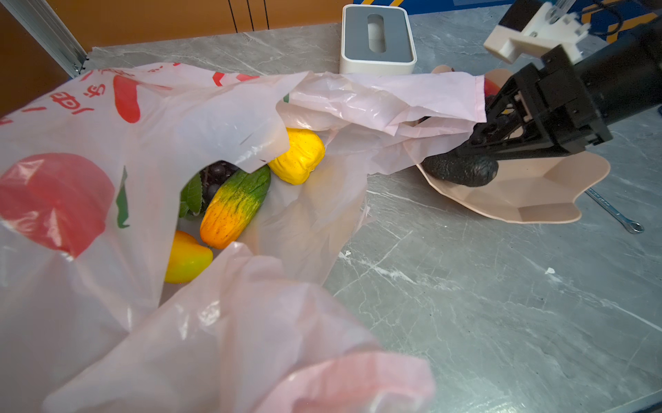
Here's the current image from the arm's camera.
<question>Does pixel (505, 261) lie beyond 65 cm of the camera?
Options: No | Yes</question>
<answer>No</answer>
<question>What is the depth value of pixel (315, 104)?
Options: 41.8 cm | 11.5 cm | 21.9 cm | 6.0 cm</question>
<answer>21.9 cm</answer>
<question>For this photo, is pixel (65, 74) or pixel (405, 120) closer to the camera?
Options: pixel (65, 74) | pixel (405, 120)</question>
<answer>pixel (405, 120)</answer>
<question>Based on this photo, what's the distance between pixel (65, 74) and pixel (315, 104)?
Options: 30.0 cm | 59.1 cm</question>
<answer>59.1 cm</answer>
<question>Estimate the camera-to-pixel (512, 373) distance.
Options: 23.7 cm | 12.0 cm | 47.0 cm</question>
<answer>23.7 cm</answer>
